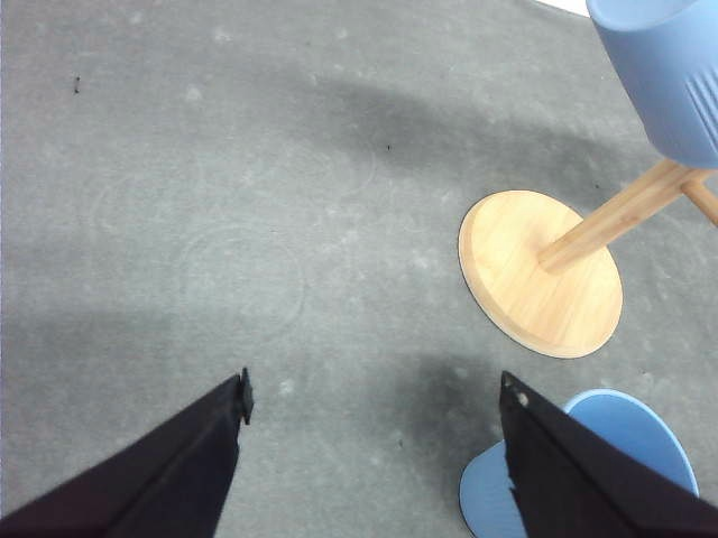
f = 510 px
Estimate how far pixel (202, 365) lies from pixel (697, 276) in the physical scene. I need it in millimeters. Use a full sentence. The distance of pixel (697, 276) from pixel (202, 365) is about 471 mm.
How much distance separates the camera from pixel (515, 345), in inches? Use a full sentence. Pixel (515, 345) appears at a camera distance of 15.4 in.
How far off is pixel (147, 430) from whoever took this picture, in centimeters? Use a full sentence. The camera is separated from pixel (147, 430) by 27.6 cm.
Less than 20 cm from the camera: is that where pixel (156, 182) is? no
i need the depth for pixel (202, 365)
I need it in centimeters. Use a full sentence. From where the picture was taken, pixel (202, 365) is about 30.2 cm away.
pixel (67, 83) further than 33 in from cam no
